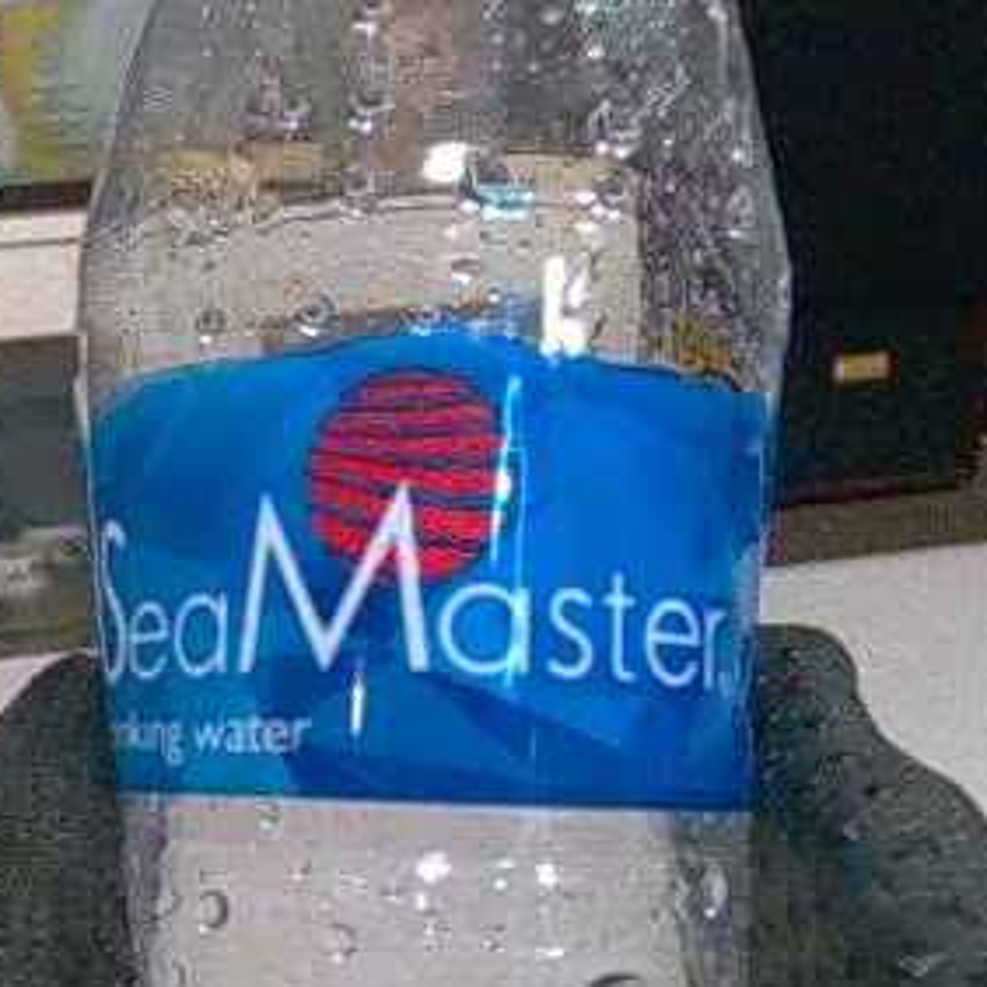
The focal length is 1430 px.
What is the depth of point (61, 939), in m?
0.073
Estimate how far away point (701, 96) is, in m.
0.088
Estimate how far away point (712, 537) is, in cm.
8.3
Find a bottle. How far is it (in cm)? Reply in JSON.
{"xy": [435, 267], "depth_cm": 8.2}
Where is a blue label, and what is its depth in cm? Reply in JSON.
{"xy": [435, 565], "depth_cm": 7.7}
